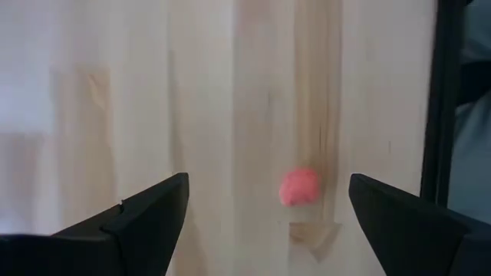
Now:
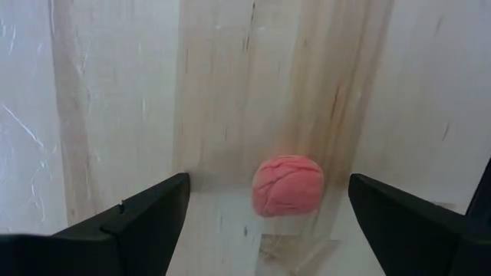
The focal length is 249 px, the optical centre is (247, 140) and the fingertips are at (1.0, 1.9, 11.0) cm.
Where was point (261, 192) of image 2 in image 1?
[285, 191]
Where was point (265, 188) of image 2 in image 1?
[286, 190]
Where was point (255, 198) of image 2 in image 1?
[281, 199]
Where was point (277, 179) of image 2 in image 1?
[293, 182]
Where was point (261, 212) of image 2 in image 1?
[287, 207]
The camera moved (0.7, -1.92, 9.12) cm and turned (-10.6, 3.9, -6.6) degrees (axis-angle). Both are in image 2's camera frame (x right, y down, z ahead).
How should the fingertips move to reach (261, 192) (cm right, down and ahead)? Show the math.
Same point in image 1: (285, 191)
Lens distortion: small
Without the rotation = (285, 191) rotated by (10.6, -3.9, 6.6) degrees = (264, 147)
Shift in y = 147 - 192 = -45 px
Pixels from centre = 147 - 140 = 7 px
Depth = (focal length × move down - pixels from centre × move ahead) / shift = (249 × (-1.92) - 7 × 9.12) / (-45) = (-478.08 - 63.84) / (-45) = -541.92 / (-45) = 12.0 cm
Right of the camera = (x - centre x) × depth / focal length = (261 - 247) × 12.0 / 249 = 0.7 cm
Down from the camera = (y - centre y) × depth / focal length = (192 - 140) × 12.0 / 249 = 2.5 cm
Offset = (right, down, depth) - fingertips = (0.7, 2.5, 12.0) - (1.0, 1.9, 11.0) = (-0.3, 0.6, 1.0) cm
Between the fingers? maybe
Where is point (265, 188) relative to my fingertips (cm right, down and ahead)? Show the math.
Same point in image 1: (286, 190)
Lens distortion: small
Without the rotation = (286, 190) rotated by (10.6, -3.9, 6.6) degrees = (265, 146)
Shift in y = 146 - 188 = -42 px
Pixels from centre = 146 - 140 = 6 px
Depth = (focal length × move down - pixels from centre × move ahead) / shift = (249 × (-1.92) - 6 × 9.12) / (-42) = (-478.08 - 54.72) / (-42) = -532.8 / (-42) = 12.7 cm
Right of the camera = (x - centre x) × depth / focal length = (265 - 247) × 12.7 / 249 = 0.9 cm
Down from the camera = (y - centre y) × depth / focal length = (188 - 140) × 12.7 / 249 = 2.4 cm
Offset = (right, down, depth) - fingertips = (0.9, 2.4, 12.7) - (1.0, 1.9, 11.0) = (-0.1, 0.5, 1.7) cm
Between the fingers? maybe
